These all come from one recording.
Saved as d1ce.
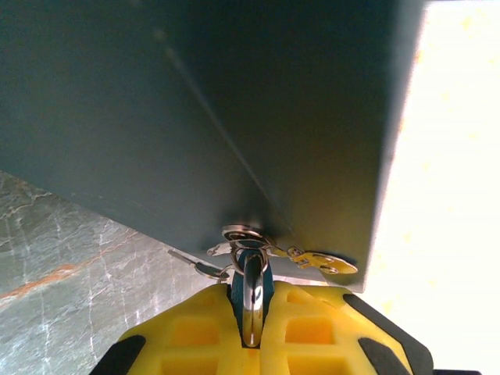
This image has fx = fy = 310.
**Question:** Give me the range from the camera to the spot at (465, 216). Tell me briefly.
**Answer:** Approximately 55.0 centimetres.

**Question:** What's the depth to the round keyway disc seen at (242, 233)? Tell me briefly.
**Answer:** Somewhere near 7.9 centimetres.

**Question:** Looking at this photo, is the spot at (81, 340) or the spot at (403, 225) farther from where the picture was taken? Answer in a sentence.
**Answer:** The spot at (403, 225) is the more distant one.

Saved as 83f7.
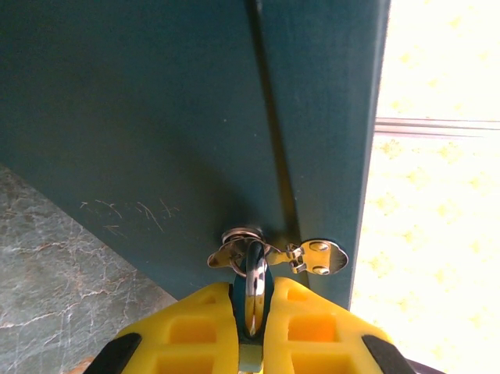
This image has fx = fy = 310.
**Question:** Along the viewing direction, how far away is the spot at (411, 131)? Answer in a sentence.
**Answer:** I'd estimate 73.0 centimetres.

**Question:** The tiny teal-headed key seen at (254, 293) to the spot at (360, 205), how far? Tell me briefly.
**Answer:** roughly 3.5 centimetres

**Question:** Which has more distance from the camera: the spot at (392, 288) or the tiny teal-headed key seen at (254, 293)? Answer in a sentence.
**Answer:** I think the spot at (392, 288).

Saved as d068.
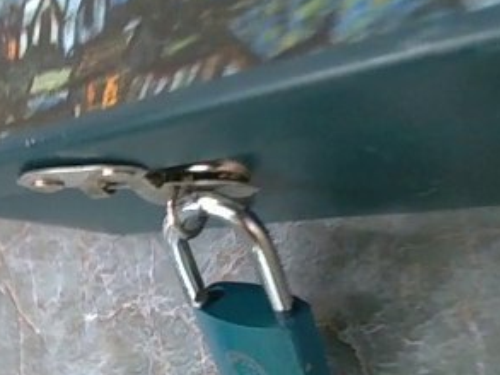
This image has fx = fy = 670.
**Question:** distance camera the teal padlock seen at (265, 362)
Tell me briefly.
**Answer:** 11.7 centimetres.

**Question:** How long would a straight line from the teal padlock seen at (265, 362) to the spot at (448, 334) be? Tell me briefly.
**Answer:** approx 3.4 centimetres

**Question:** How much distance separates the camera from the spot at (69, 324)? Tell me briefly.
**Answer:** Around 19.6 centimetres.

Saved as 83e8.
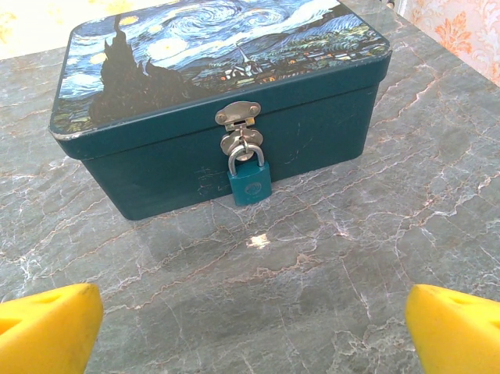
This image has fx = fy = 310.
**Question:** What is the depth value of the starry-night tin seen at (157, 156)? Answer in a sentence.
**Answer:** The camera is 15.8 centimetres from the starry-night tin seen at (157, 156).

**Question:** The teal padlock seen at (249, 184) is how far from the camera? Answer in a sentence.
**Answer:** Its depth is about 18.0 centimetres.

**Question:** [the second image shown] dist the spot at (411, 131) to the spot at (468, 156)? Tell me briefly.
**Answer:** Estimated: 13.2 centimetres.

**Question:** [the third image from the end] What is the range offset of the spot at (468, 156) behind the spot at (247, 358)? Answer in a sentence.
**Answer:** That's about 60.8 centimetres.

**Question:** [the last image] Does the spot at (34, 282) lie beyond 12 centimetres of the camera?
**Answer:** Yes.

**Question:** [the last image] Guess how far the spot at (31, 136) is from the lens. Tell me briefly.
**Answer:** Maybe 26.1 centimetres.

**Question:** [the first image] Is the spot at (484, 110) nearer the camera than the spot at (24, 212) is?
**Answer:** No.

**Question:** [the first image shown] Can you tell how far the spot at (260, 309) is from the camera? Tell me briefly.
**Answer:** Roughly 7.3 centimetres from the viewpoint.

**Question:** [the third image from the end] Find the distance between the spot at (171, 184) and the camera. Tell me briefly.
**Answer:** 8.1 centimetres, roughly.

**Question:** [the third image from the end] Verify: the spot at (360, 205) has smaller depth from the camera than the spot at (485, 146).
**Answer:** Yes.

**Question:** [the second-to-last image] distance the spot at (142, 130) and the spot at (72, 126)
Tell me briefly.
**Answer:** ~1.0 centimetres

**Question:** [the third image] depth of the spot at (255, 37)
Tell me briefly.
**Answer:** Roughly 6.0 centimetres from the viewpoint.

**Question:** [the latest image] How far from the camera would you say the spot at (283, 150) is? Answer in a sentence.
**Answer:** That's 18.1 centimetres.

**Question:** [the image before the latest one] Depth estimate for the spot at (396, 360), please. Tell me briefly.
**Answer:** Looks like 12.6 centimetres.

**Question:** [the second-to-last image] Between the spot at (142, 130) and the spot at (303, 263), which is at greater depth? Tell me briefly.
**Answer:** Farther: the spot at (303, 263)

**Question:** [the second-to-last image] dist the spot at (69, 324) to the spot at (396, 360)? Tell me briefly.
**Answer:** Just about 10.7 centimetres.

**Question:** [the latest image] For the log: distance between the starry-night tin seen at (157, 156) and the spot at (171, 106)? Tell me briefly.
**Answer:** 2.9 centimetres or so.

